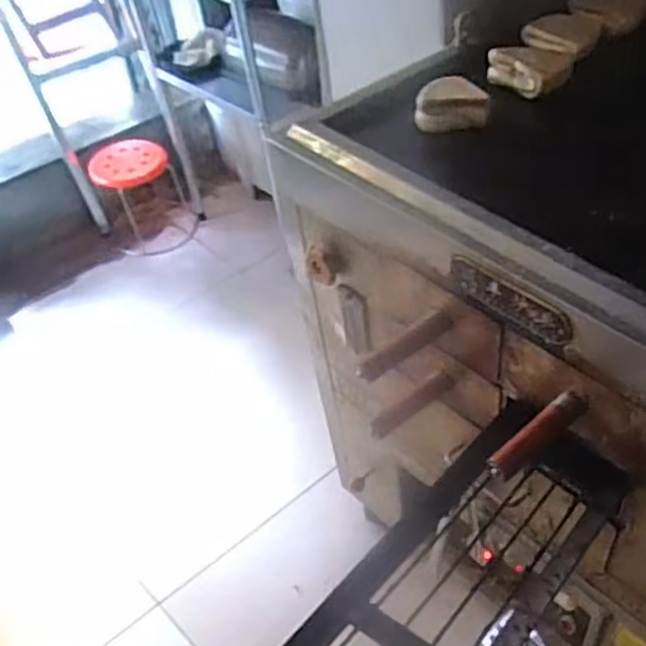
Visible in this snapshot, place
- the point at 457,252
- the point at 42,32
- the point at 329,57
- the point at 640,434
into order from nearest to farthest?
the point at 640,434 < the point at 457,252 < the point at 329,57 < the point at 42,32

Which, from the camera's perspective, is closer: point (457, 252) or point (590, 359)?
point (590, 359)

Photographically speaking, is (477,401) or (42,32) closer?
(477,401)

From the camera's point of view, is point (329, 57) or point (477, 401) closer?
point (477, 401)

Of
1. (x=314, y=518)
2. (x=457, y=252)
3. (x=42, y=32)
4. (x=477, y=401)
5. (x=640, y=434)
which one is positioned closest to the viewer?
(x=640, y=434)

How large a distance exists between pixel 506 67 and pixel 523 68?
2.8 centimetres

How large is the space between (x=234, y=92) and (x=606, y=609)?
1.937 meters

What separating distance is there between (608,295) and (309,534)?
1079 millimetres

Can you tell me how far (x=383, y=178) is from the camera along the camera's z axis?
0.899 meters

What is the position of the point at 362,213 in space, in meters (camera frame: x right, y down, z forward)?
(0.056, -0.134, 0.958)

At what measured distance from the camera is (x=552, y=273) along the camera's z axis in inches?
29.00

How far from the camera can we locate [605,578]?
2.949ft

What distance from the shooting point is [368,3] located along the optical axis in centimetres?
141.5

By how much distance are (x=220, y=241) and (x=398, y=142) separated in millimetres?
1609

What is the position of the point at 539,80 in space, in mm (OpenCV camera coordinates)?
(305, -328, 1032)

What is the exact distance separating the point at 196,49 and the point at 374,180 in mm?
1669

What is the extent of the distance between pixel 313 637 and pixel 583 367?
0.392 m

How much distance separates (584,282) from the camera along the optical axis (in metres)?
0.711

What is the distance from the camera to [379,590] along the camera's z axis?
2.263 feet

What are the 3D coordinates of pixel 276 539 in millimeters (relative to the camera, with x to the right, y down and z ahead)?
(-102, 498, 1629)

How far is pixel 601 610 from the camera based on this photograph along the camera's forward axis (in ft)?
3.090

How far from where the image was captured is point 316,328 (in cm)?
125.4

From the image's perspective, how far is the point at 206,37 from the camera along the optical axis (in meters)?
2.411
